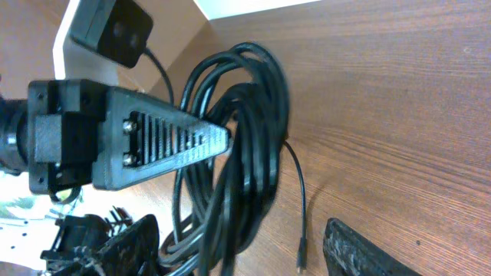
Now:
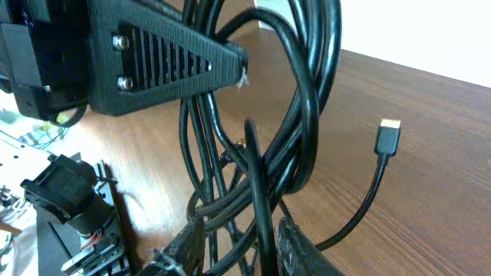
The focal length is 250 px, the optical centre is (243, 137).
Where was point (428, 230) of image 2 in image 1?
[429, 141]
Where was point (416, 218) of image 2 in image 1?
[414, 135]
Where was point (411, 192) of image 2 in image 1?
[401, 112]
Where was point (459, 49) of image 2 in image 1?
out of view
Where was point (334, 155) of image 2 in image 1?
[317, 109]
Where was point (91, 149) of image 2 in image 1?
[101, 200]
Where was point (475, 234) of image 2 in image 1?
[473, 125]
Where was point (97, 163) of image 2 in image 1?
[110, 210]
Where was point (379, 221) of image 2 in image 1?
[380, 153]
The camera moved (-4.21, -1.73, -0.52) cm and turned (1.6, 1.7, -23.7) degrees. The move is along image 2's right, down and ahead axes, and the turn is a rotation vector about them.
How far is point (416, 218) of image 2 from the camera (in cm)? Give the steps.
Same point in image 1: (414, 135)
Lens distortion: small
Without the rotation = (414, 135) rotated by (-1.6, -1.7, 23.7) degrees = (389, 208)
Disparity in x = 389 - 416 = -27 px
Pixels from centre = 389 - 243 = 146 px
Depth = (focal length × move right - pixels from centre × move ahead) / disparity = (250 × (-4.21) - 146 × (-0.52)) / (-27) = (-1052.5 - (-75.92)) / (-27) = -976.58 / (-27) = 36.2 cm
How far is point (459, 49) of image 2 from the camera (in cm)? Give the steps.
Same point in image 1: out of view, so can't triangulate
Estimated depth ≈ 52.2 cm
